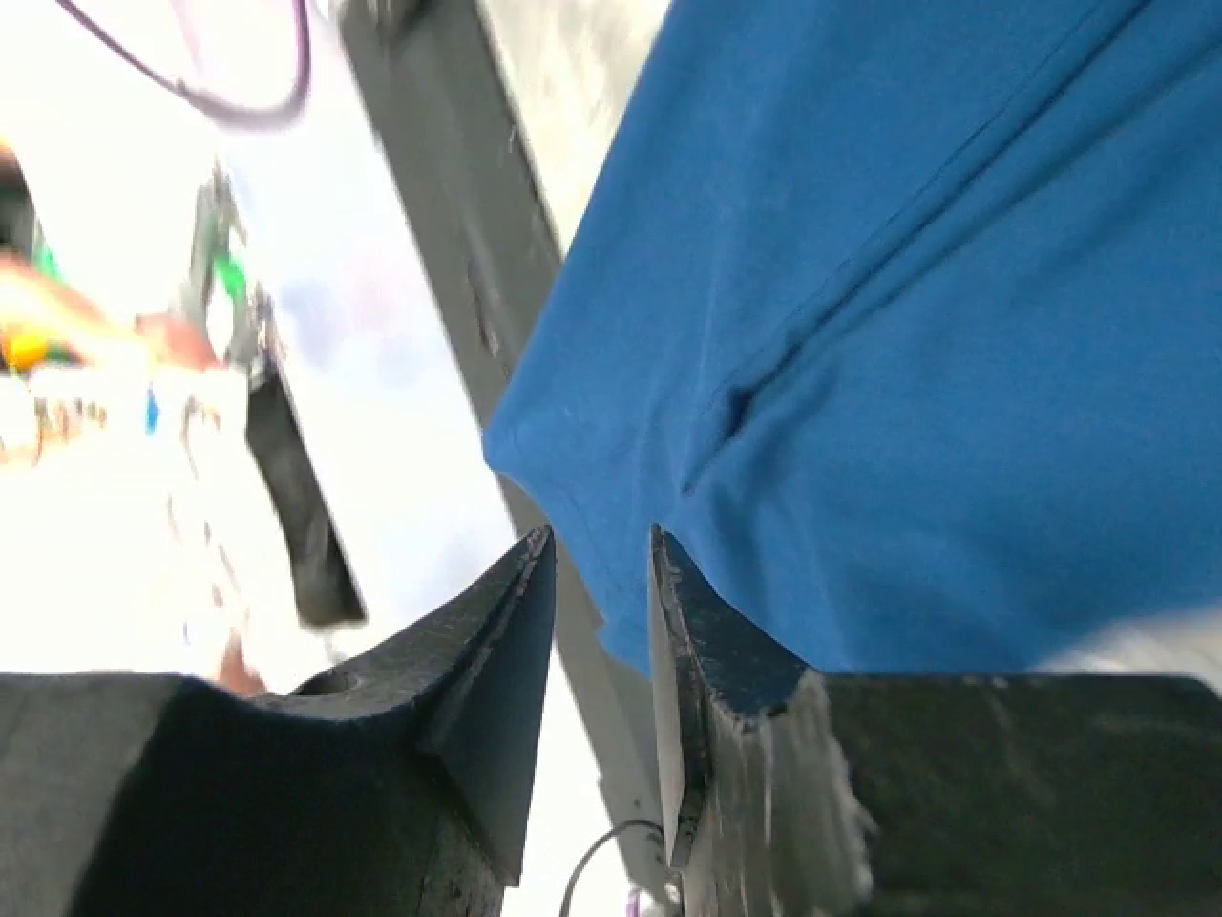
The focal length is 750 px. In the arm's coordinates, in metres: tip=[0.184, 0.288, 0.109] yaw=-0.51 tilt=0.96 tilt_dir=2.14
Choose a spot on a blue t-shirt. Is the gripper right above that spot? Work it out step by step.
Blue t-shirt: at (881, 329)
Where the gripper would land: (880, 425)
Offset right in the picture ≈ -0.005 m
Offset up in the picture ≈ 0.025 m
Picture right, in the arm's axes = (cos(yaw), sin(yaw)) = (cos(-0.51), sin(-0.51)) = (0.873, -0.488)
Picture up, in the arm's axes = (-sin(yaw), cos(yaw)) = (0.488, 0.873)
Move = offset right × picture right + offset up × picture up = -0.005 × (0.873, -0.488) + 0.025 × (0.488, 0.873) = (0.008, 0.024) m
New position = tip + move = (0.184, 0.288) + (0.008, 0.024) = (0.192, 0.312) m
Distance to move = √(0.008² + 0.024²) = 0.025 m
Lined up (within 0.02 m)? 0.025 ≥ 0.02, so no
